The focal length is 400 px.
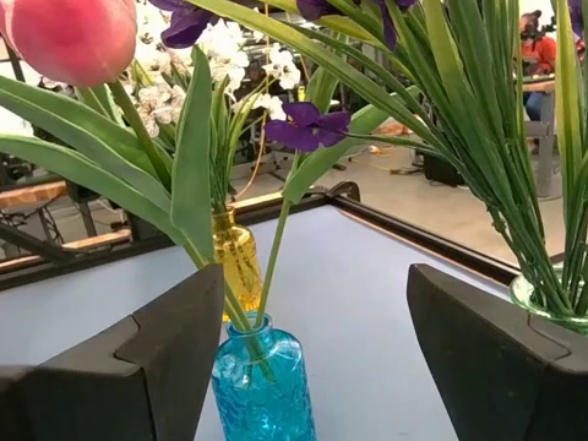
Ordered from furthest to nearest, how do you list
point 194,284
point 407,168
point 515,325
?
point 407,168, point 194,284, point 515,325

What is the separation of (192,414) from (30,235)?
2.259ft

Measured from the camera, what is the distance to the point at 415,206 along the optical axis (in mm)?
3240

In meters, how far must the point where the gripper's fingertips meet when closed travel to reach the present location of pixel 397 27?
0.10

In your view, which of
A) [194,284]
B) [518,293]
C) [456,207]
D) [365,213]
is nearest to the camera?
[194,284]

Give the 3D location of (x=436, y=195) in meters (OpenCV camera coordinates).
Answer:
(1.211, -0.214, 3.403)

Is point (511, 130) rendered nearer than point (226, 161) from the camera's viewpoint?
Yes

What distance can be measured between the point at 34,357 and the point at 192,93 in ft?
1.45

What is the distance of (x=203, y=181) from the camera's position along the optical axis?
0.17 m

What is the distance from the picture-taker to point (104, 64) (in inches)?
4.36

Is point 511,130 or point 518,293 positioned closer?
point 511,130

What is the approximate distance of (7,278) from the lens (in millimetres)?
638

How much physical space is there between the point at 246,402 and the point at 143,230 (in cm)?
53.7

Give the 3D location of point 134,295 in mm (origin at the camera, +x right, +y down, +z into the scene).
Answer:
(-223, 105, 555)

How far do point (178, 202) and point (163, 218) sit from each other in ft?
0.09

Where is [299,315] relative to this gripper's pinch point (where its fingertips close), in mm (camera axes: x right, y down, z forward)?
(-3, 90, 347)

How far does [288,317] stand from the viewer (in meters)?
0.45

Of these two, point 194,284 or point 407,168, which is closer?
point 194,284

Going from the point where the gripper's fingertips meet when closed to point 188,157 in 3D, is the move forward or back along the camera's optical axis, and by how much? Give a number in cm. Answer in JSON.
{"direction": "forward", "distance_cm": 4.8}

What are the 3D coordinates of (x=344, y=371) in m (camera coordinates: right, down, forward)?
(0.046, 0.137, 0.361)

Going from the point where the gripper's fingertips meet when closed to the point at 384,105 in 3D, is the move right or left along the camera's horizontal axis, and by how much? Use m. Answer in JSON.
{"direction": "right", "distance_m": 0.029}

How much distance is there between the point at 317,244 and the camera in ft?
2.10

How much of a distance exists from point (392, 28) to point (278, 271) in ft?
1.47

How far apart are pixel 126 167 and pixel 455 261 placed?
460mm

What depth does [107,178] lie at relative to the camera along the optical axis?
0.17 m

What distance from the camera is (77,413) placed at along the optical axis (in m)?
0.04

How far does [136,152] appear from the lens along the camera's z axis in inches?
6.81
